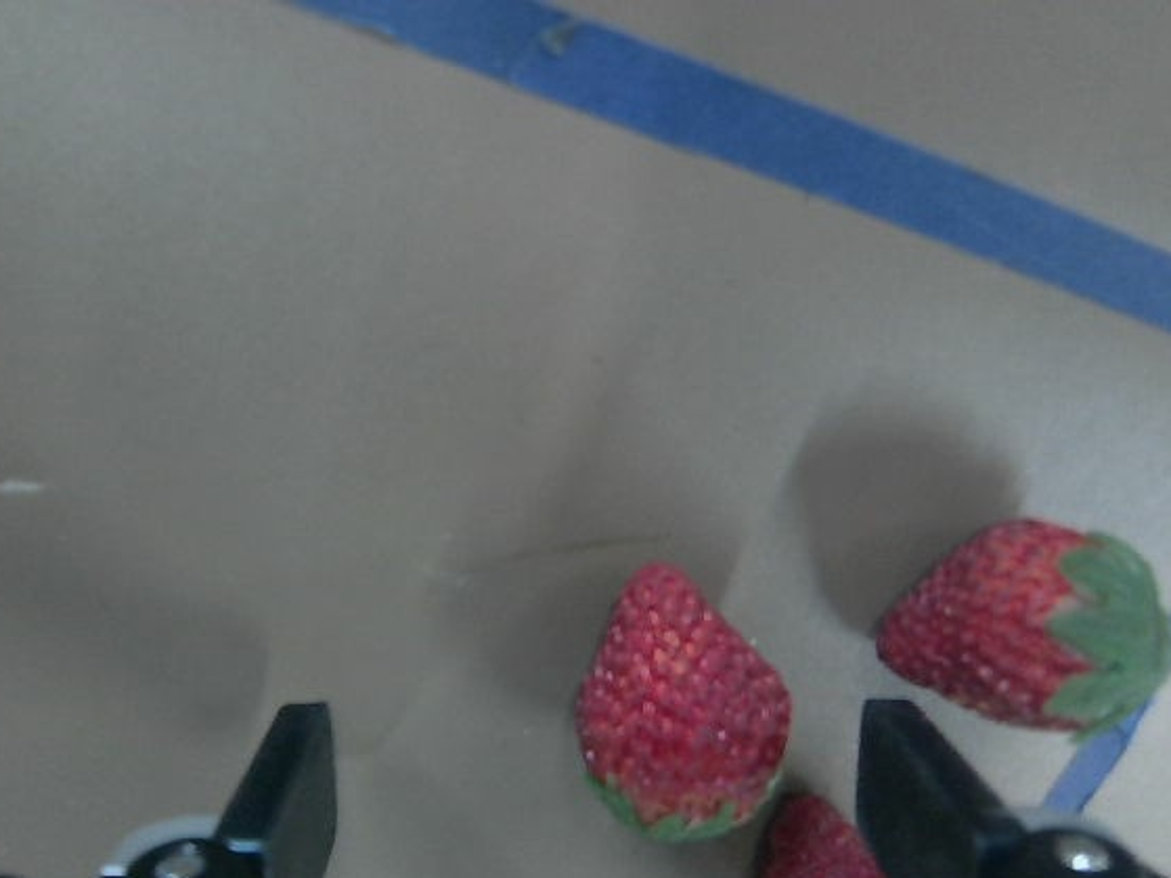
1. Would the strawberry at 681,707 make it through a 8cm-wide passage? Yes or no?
Yes.
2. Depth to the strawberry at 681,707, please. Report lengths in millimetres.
Around 135mm.
